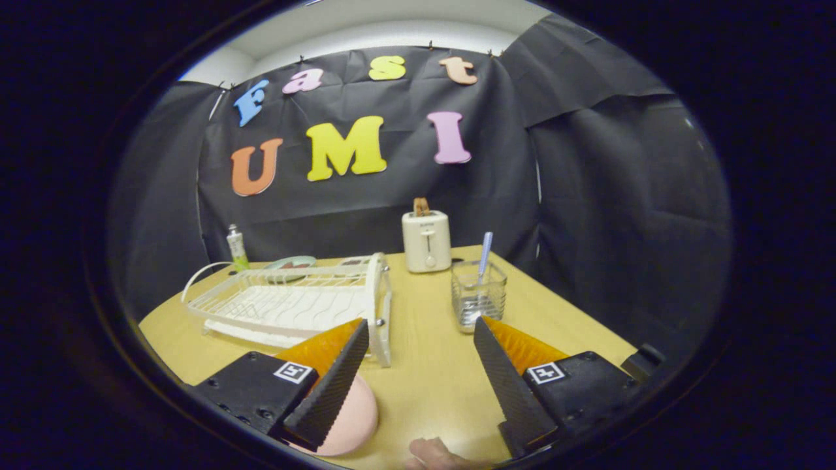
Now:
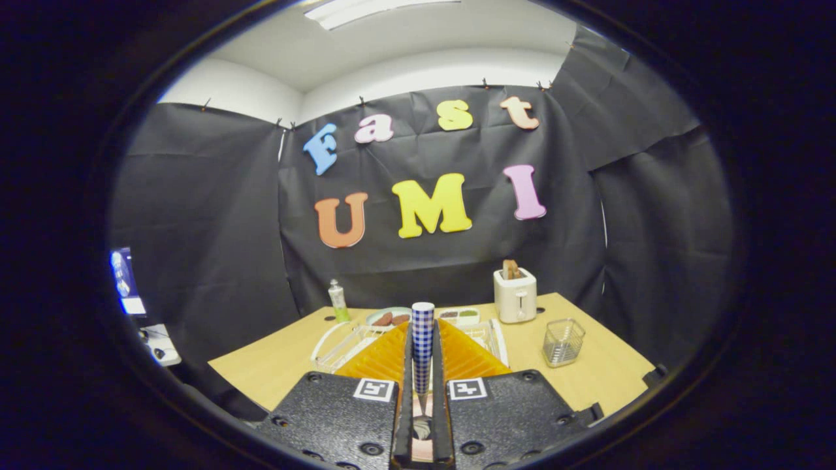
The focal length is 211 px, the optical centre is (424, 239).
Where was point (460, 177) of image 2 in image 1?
[379, 120]
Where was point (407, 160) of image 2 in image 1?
[327, 105]
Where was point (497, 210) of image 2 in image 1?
[415, 153]
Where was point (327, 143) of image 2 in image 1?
[256, 96]
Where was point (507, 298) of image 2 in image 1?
[412, 238]
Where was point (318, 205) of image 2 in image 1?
[234, 154]
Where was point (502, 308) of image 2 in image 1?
[408, 253]
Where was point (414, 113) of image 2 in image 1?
[347, 67]
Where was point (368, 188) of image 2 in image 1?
[285, 134]
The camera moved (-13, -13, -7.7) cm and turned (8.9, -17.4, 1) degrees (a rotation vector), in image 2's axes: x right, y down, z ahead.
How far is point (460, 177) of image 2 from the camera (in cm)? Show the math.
In image 1: (379, 120)
Lens distortion: too large to triangulate
Depth ≈ 95.3 cm
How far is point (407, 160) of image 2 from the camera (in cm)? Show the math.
In image 1: (327, 105)
Lens distortion: too large to triangulate
Depth ≈ 97.9 cm
